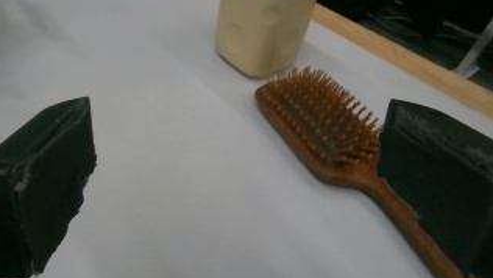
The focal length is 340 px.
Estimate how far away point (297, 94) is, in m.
0.32
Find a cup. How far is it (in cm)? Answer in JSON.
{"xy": [267, 11], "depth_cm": 32.4}
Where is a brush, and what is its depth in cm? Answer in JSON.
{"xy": [329, 124], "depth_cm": 29.5}
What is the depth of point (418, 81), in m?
0.41
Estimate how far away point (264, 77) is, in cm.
38.9
